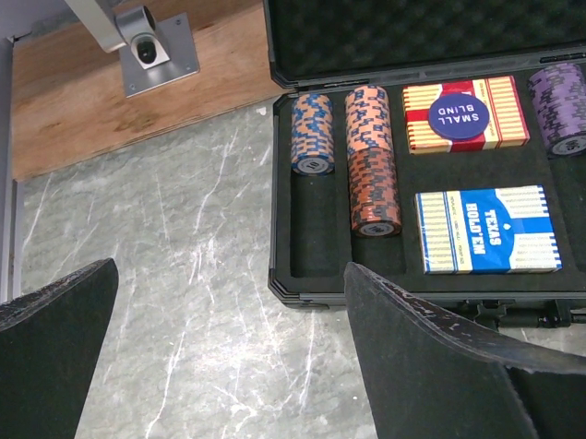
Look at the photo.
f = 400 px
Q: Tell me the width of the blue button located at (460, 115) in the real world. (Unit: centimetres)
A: 4.8 centimetres
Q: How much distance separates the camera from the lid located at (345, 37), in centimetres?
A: 38.6 centimetres
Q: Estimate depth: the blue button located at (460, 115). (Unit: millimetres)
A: 334 millimetres
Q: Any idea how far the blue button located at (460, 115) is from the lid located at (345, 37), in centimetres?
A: 13.4 centimetres
